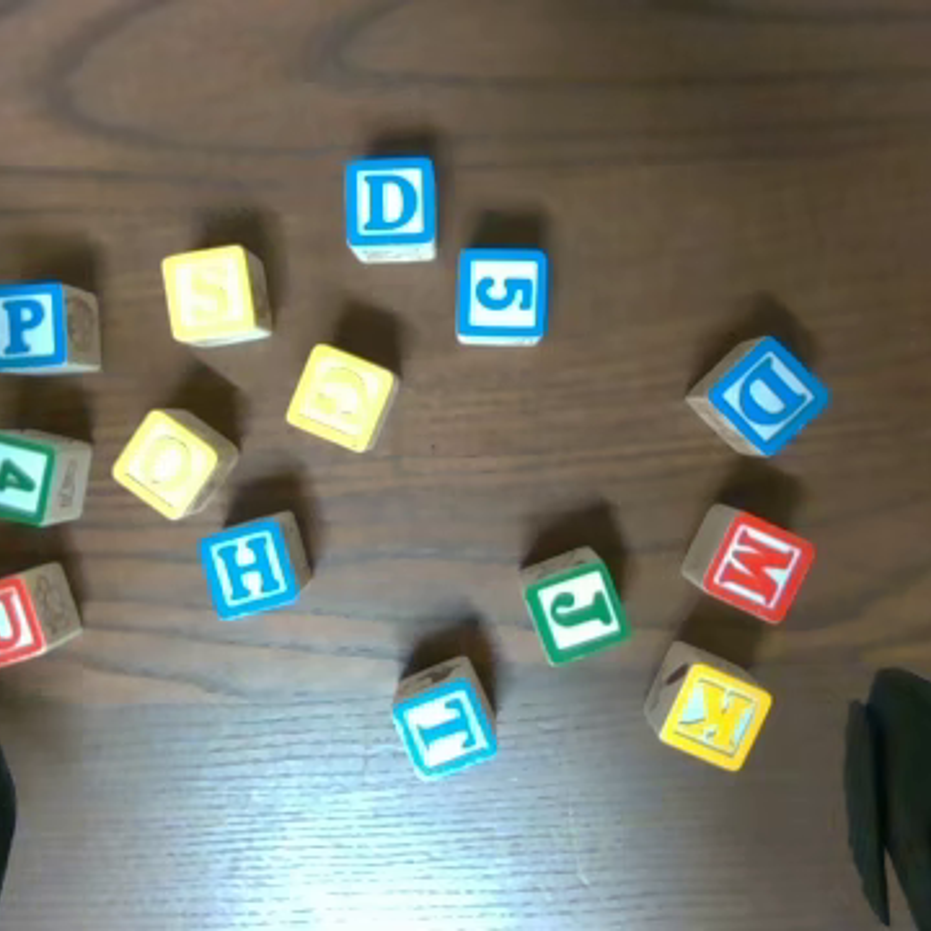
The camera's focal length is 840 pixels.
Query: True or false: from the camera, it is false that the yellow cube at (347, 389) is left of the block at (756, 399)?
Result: false
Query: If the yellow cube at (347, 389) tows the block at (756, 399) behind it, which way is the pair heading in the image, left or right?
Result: left
